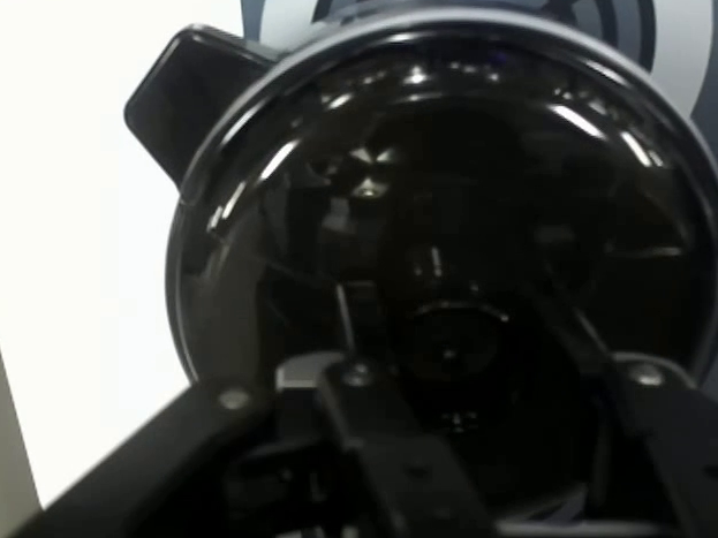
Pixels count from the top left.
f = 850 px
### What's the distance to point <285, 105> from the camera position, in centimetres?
About 16 centimetres

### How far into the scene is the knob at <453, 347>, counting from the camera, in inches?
About 7 inches

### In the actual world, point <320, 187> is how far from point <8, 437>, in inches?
About 24 inches

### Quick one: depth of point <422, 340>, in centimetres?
About 16 centimetres

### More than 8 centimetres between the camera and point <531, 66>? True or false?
True

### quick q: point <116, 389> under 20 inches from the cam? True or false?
True

